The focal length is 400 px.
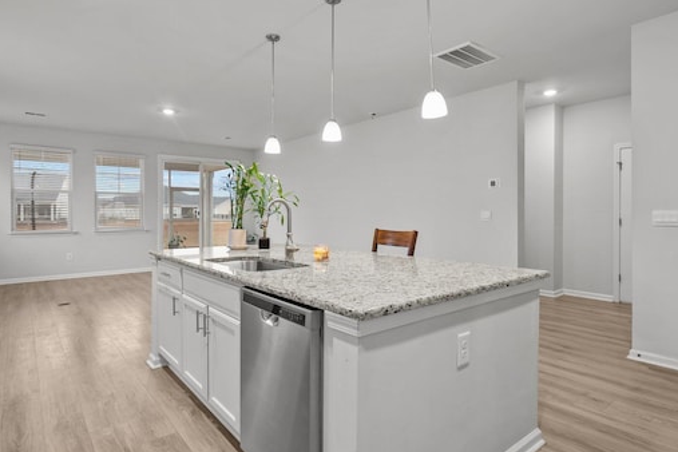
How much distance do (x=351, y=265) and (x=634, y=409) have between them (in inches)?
72.7

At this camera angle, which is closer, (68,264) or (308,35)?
(308,35)

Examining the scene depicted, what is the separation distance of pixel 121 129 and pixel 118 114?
1118 millimetres

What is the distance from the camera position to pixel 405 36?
314cm

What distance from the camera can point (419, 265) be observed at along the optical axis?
7.18 ft

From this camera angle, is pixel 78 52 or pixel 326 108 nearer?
pixel 78 52

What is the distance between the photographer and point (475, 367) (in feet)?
5.25

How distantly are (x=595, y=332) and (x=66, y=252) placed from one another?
7687 millimetres

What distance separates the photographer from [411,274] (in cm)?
186

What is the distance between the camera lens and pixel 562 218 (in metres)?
5.39

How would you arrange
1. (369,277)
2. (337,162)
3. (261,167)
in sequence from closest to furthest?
(369,277) → (337,162) → (261,167)

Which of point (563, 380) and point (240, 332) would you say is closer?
point (240, 332)

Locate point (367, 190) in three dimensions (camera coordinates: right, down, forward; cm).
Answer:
(43, -55, 607)

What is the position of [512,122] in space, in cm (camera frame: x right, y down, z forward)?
(187, -112, 423)

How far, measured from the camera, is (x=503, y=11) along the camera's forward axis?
2773 millimetres

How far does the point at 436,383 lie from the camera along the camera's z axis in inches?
56.7

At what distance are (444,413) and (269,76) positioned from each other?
3645 millimetres

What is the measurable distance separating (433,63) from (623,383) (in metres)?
2.93

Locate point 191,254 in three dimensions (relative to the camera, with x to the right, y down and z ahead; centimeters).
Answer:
(-101, 19, 273)

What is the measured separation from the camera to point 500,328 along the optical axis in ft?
5.62

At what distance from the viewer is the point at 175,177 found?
7.92m

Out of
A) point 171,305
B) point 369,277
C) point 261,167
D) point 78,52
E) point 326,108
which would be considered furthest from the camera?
point 261,167

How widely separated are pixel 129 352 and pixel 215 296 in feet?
5.77
